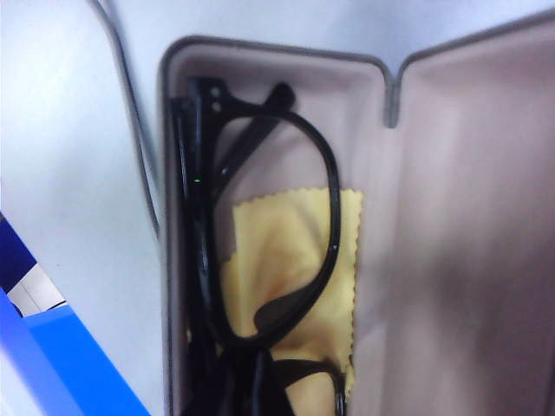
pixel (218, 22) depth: 5.8 in
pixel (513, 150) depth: 3.8 in
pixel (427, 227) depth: 4.5 in
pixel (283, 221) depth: 4.6 in
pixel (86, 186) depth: 7.8 in
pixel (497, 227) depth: 4.1 in
